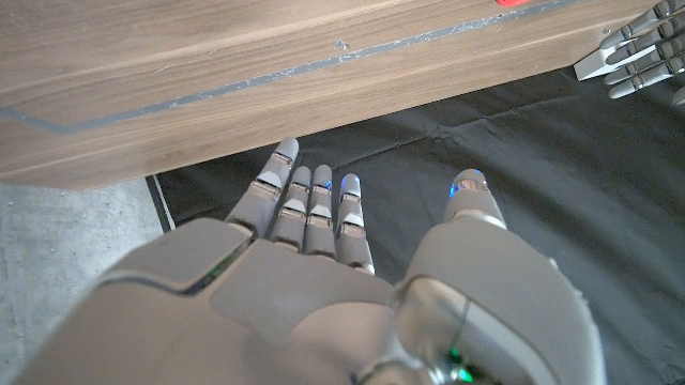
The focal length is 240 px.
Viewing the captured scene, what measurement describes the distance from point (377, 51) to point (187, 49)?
0.831 ft

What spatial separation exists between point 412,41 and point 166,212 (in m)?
0.719

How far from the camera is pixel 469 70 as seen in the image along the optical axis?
0.513m

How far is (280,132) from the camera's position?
55.2 centimetres

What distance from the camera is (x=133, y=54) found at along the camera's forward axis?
0.255 meters

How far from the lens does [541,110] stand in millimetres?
644

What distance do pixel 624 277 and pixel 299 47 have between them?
92.1 centimetres

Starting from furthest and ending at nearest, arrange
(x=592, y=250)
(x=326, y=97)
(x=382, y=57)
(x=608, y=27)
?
(x=592, y=250) → (x=608, y=27) → (x=326, y=97) → (x=382, y=57)

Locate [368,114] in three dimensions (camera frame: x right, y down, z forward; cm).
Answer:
(5.5, -19.9, 59.5)

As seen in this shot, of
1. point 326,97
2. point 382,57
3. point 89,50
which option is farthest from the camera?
point 326,97

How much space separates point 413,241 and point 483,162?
0.269 metres

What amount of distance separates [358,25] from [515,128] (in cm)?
55.2

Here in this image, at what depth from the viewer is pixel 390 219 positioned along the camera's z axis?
0.625 m

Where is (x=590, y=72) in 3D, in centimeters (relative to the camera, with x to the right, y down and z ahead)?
(63.7, -31.1, 62.2)

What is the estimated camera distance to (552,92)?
647mm

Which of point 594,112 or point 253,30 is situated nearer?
point 253,30

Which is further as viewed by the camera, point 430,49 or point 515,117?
point 515,117

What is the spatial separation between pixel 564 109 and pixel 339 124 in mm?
611

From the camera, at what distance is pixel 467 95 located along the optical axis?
0.644 m

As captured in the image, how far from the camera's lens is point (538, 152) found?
2.082 ft

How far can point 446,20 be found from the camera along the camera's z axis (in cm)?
34.5

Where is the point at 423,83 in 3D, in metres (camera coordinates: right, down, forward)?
(0.167, -0.236, 0.518)

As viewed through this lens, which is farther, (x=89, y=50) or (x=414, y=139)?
(x=414, y=139)
